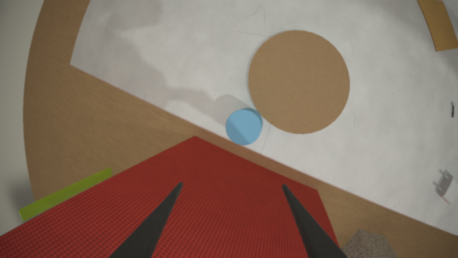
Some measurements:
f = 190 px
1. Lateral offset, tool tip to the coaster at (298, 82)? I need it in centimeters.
I'd say 6.2 cm to the right.
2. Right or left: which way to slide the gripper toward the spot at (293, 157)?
Right.
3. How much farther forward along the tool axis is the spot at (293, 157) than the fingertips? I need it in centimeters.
5.9 cm from the fingertips.
